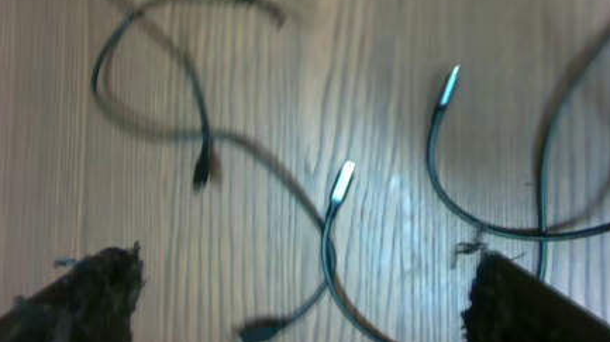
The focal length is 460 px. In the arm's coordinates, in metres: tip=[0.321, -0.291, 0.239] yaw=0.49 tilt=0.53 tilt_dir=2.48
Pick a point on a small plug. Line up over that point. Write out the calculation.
Small plug: pixel (259, 331)
Going straight down, the gripper lands at: (391, 171)
Offset right in the picture ≈ -0.101 m
Offset up in the picture ≈ -0.126 m
Picture right, in the arm's axes = (cos(yaw), sin(yaw)) = (cos(0.49), sin(0.49)) = (0.882, 0.471)
Picture up, in the arm's axes = (-sin(yaw), cos(yaw)) = (-0.471, 0.882)
Move = offset right * picture right + offset up * picture up = -0.101 * (0.882, 0.471) + (-0.126) * (-0.471, 0.882) = (-0.030, -0.159) m
Goal = tip + move = (0.321, -0.291) + (-0.030, -0.159) = (0.291, -0.450) m
Distance to move = sqrt((-0.030)^2 + (-0.159)^2) = 0.162 m
Lined up before moving (within 0.02 m)? 0.162 >= 0.02, so no
